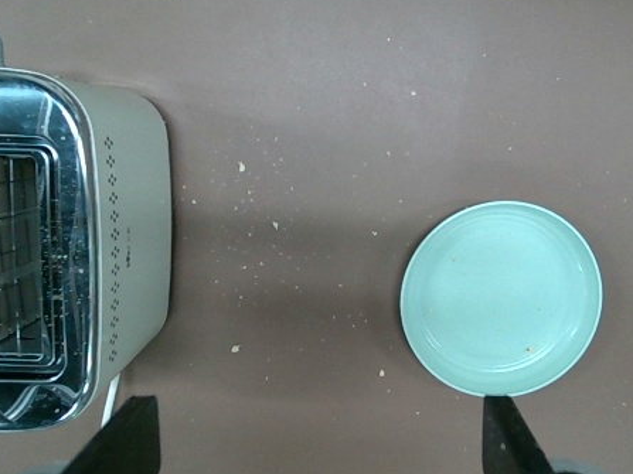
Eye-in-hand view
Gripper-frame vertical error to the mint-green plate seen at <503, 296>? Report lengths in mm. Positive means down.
69
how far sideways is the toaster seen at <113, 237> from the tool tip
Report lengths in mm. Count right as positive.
-164
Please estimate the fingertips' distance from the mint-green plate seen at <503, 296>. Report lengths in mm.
419
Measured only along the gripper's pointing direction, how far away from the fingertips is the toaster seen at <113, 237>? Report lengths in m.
0.228
